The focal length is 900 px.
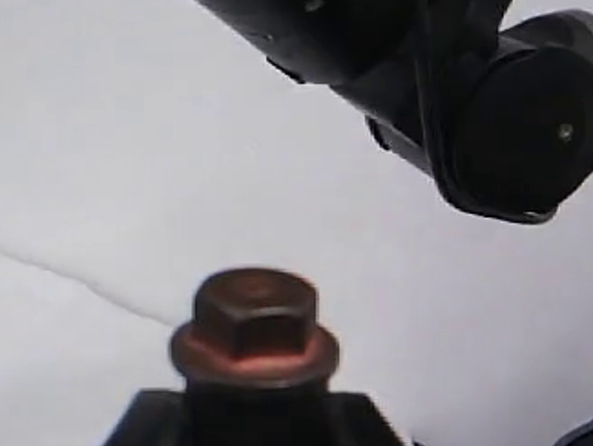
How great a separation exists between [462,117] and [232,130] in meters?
0.408

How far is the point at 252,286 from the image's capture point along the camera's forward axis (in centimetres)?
11.0

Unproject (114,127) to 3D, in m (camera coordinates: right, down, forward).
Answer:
(-0.144, -0.076, 0.701)

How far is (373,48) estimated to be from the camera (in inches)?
10.60

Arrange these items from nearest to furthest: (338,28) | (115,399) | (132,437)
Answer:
(132,437)
(338,28)
(115,399)

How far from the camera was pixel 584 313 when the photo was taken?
0.686 metres

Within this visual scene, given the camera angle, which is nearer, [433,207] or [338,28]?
[338,28]

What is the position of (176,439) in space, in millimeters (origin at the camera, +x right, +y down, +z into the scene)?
(-14, 24, 101)

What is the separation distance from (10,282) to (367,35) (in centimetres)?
54.6

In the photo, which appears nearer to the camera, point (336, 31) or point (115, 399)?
point (336, 31)

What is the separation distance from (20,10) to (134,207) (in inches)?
6.96

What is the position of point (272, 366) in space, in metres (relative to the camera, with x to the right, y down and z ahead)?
(-0.003, 0.017, 0.104)

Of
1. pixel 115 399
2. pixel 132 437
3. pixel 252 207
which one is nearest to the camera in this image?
pixel 132 437

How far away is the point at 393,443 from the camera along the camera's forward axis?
0.102 meters

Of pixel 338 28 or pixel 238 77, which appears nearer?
pixel 338 28

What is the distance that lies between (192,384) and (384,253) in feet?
1.964

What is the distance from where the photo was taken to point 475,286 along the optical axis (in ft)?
2.278

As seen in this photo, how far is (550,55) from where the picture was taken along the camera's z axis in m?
0.295

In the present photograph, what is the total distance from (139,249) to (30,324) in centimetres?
10.5

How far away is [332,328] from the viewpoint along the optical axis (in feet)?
2.384

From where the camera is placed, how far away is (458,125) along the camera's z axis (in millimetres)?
291

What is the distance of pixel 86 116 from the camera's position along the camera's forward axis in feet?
2.303

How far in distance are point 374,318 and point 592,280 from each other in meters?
0.161
